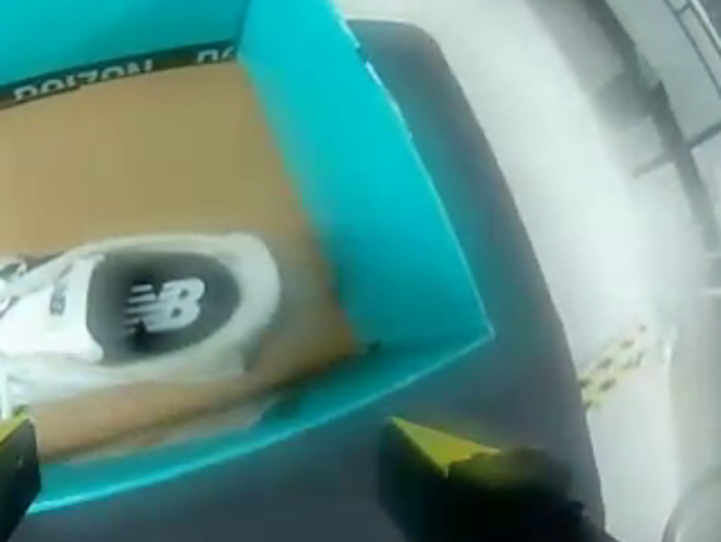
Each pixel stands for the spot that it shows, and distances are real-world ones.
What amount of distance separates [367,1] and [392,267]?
159.1 cm

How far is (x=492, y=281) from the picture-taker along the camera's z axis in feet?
1.45

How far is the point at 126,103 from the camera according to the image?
0.33 metres

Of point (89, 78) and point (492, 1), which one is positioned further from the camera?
point (492, 1)

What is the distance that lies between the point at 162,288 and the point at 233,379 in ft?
0.28

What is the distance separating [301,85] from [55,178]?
0.639ft

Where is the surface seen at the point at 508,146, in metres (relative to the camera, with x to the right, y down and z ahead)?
(0.550, -0.423, 1.635)

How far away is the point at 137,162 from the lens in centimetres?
32.7

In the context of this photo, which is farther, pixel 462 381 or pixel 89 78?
pixel 462 381

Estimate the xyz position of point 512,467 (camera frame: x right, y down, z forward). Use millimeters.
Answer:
(30, 35, 79)

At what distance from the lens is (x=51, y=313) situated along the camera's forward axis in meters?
0.18

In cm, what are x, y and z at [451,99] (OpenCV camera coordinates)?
(10.4, -17.5, 48.0)

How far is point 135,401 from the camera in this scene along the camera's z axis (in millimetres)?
288

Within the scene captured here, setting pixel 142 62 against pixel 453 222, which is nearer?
pixel 142 62

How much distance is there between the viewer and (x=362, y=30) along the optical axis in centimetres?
45.6

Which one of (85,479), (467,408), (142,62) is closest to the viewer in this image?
(85,479)

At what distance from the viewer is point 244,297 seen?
0.23 metres

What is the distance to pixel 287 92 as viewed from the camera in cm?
33.1

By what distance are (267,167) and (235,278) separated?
155mm

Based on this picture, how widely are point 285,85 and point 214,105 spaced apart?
7.2 cm

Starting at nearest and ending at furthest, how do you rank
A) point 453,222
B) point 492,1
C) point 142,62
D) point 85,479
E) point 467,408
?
point 85,479
point 142,62
point 467,408
point 453,222
point 492,1

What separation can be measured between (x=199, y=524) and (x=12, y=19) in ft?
1.22

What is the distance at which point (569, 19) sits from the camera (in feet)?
7.00
